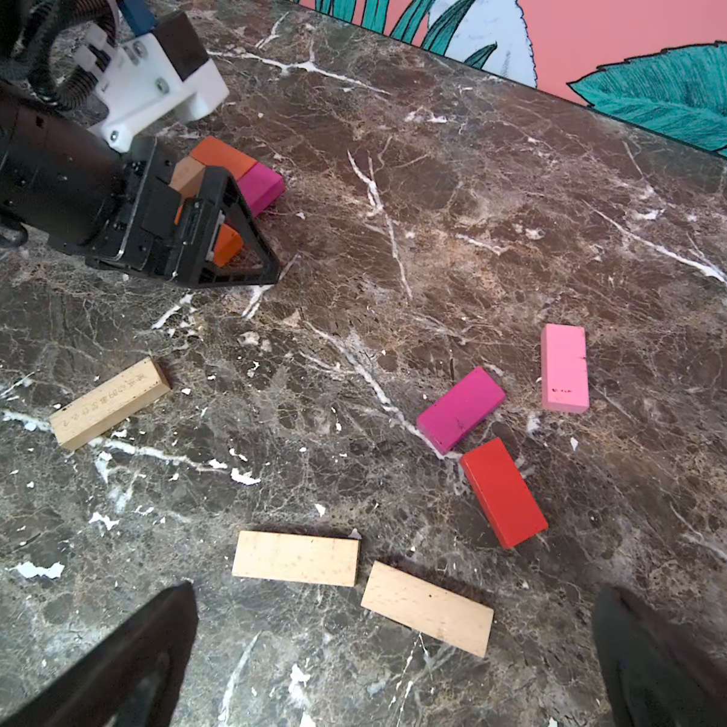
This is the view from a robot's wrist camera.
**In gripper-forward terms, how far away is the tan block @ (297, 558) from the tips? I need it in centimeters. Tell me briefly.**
Estimated 11.4 cm.

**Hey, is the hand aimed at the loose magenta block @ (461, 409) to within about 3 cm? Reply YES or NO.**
NO

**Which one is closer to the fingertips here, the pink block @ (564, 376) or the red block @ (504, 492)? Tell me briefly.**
Closer one's the red block.

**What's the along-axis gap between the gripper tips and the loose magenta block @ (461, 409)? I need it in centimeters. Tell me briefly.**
18.3 cm or so.

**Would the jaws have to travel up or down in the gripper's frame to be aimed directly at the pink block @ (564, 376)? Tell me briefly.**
Move the gripper down.

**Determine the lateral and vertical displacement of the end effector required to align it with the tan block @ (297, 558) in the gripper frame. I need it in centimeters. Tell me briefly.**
Go 5.9 cm to the left and 11.8 cm down.

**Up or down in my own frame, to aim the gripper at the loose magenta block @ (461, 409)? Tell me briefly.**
Move the gripper down.

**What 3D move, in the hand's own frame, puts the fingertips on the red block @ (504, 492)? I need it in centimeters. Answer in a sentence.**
It's 7.2 cm to the right, 9.5 cm down and 14.2 cm forward in the gripper's frame.

